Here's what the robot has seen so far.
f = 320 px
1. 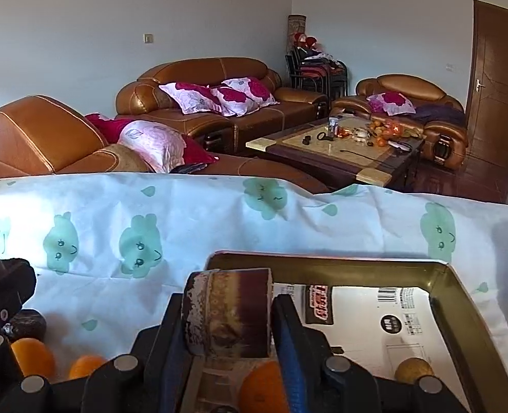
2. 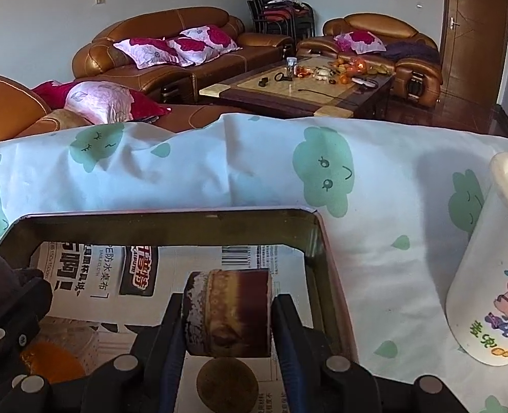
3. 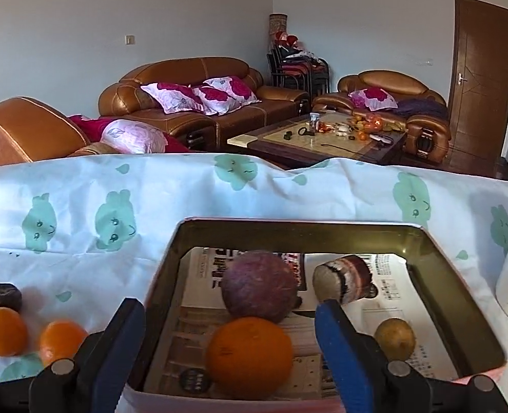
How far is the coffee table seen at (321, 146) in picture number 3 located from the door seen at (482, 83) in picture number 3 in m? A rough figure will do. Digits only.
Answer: 3.3
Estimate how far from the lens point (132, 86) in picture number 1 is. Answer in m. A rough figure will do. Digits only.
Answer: 2.4
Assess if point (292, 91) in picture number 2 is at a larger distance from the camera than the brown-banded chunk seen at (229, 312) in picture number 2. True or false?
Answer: true
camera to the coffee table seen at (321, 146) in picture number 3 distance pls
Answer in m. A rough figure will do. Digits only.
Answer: 1.7
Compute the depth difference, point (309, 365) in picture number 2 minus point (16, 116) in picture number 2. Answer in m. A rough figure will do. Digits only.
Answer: -0.8
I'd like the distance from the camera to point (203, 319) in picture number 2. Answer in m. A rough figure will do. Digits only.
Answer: 0.1
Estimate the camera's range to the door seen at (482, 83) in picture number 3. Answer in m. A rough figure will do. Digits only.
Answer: 3.1
